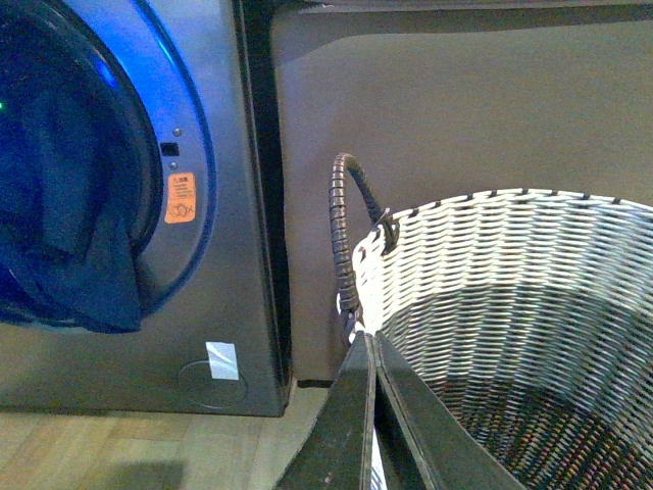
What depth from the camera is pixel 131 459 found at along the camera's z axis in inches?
25.01

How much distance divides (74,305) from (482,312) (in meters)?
0.532

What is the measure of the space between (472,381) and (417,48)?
434 millimetres

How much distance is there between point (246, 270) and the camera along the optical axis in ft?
1.674

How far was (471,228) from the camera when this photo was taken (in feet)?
1.498

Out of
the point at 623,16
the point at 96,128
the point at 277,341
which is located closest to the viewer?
the point at 623,16

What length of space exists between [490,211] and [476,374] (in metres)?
0.242

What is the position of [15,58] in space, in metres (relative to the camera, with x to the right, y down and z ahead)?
(-0.317, -0.195, 0.411)

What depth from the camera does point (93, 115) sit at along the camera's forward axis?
43.1 centimetres

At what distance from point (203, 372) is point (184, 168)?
324 mm

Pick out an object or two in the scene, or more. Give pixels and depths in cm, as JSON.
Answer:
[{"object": "handle", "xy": [339, 227], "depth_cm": 23.8}]

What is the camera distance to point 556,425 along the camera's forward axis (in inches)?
21.32

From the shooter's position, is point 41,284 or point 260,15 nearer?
point 260,15

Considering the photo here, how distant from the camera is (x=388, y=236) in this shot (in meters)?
0.366

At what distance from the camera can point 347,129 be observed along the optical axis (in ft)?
1.413

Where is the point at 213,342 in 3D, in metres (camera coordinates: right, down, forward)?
(-0.161, 0.132, 0.579)

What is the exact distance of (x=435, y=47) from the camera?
1.269ft
